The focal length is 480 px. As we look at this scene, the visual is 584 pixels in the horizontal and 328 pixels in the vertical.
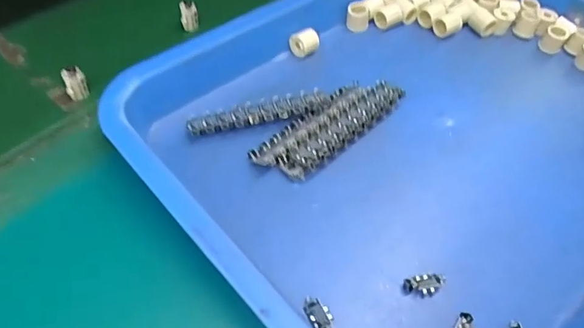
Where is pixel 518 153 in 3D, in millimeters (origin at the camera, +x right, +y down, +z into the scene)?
(178, -8, 375)

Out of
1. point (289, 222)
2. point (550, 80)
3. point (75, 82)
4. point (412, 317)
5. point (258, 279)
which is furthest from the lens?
point (550, 80)

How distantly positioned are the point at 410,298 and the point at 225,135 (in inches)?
6.75

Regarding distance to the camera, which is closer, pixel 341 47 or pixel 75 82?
pixel 75 82

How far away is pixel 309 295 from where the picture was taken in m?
0.286

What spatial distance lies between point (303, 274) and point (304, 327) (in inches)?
2.17

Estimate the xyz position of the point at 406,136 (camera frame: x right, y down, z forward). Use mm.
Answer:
(87, -21, 365)

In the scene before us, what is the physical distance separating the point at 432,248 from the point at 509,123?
14.0 centimetres

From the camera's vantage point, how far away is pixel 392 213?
32.8 centimetres

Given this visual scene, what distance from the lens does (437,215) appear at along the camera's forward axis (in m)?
0.333

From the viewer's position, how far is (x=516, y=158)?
14.67 inches

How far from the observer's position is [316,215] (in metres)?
0.321

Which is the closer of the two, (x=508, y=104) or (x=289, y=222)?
(x=289, y=222)

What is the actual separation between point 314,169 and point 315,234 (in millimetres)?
48

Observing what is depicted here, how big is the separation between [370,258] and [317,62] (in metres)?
0.192

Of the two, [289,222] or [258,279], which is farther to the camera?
[289,222]

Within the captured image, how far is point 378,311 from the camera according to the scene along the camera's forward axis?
0.931ft

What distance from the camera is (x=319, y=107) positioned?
36.3cm

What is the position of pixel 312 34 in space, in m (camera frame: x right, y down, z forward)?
(0.018, -0.113, 0.416)

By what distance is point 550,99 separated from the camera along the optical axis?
1.316ft

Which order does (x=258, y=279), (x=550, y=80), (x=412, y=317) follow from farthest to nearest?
(x=550, y=80), (x=412, y=317), (x=258, y=279)

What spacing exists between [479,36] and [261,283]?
33.6 centimetres

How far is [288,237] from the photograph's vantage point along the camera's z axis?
0.310m
